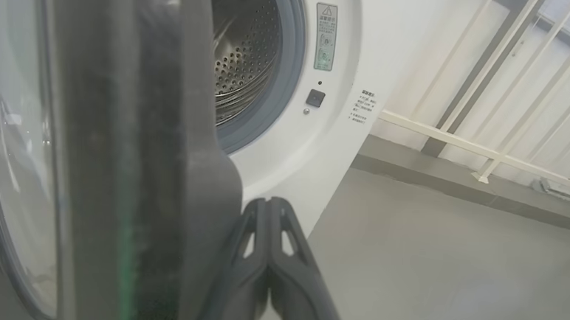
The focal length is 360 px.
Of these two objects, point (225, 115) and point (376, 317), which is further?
point (376, 317)

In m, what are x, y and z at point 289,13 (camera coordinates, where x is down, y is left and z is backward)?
(-0.168, -0.005, -0.411)

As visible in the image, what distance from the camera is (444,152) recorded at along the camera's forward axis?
1638mm

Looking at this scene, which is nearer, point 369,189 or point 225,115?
point 225,115

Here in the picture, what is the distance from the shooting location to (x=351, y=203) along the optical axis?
1172 mm

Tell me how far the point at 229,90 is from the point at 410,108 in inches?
42.41

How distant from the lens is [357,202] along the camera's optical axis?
119.6 cm

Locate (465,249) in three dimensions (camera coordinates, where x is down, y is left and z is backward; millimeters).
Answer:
(298, -597, -1229)

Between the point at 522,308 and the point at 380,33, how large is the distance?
105.8cm

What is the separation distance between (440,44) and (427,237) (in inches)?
26.52

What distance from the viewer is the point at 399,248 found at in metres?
1.078

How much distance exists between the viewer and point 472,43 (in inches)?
51.06

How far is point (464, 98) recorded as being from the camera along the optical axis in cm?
142.1

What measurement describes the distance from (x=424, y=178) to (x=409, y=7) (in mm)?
1157

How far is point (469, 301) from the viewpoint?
3.317ft

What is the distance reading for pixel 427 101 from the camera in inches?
55.67

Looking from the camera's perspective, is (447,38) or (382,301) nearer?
(382,301)

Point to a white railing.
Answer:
[543,33]
